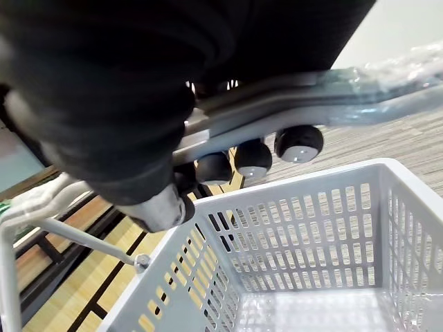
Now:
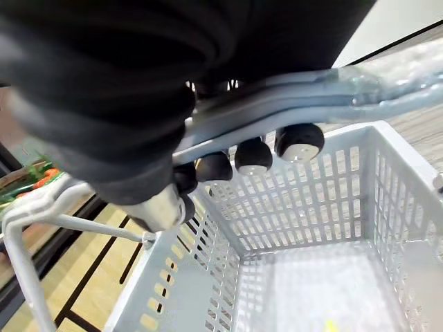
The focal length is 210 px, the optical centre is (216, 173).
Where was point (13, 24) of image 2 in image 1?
on the gripper
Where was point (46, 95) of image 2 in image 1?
on the gripper
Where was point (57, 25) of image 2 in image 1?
on the gripper
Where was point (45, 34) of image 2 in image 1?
on the gripper
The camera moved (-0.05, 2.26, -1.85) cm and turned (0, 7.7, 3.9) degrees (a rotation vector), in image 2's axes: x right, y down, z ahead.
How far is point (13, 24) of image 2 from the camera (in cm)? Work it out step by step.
Match in image 1: it moves with the camera, so can't triangulate
Depth ≈ 3.4 cm
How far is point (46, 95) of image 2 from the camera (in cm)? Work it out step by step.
Match in image 1: it moves with the camera, so can't triangulate
Depth ≈ 4.2 cm
